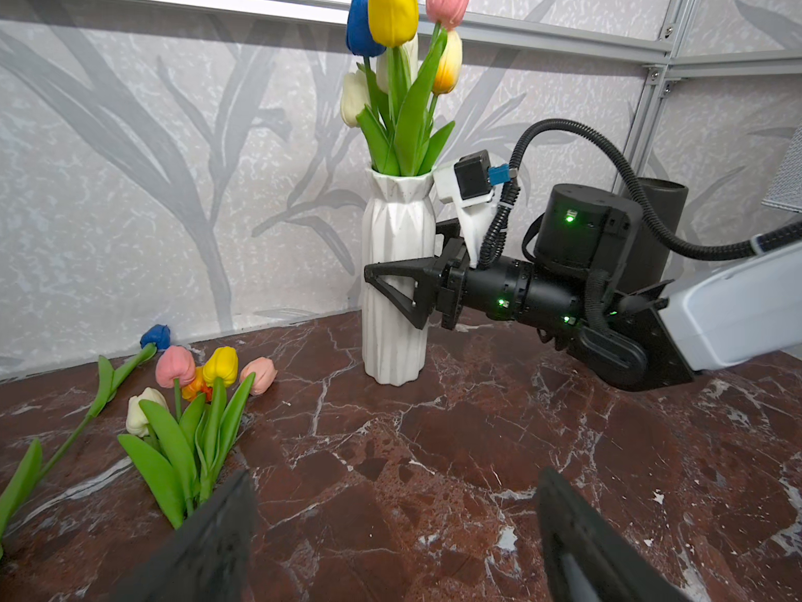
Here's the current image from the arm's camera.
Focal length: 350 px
[request] Would shifting the white tulip located at [137, 424] a little to the right in the picture bring it closer to the white ribbed vase there?
[A] yes
[B] no
[reply] A
[request] Suppose the image is a map with north at the top. Is the white ribbed vase north of the yellow tulip located at [392, 9]?
[A] no
[B] yes
[reply] A
[request] If you index the photo as a matrix with rows counted from the top, does the yellow tulip located at [392, 9] sit in an earlier row than the white ribbed vase?
[A] no
[B] yes
[reply] B
[request] If you stuck a marker halfway between the yellow tulip located at [392, 9] and the white tulip located at [137, 424], which side of the marker would the yellow tulip located at [392, 9] be on, right or left?
[A] right
[B] left
[reply] A
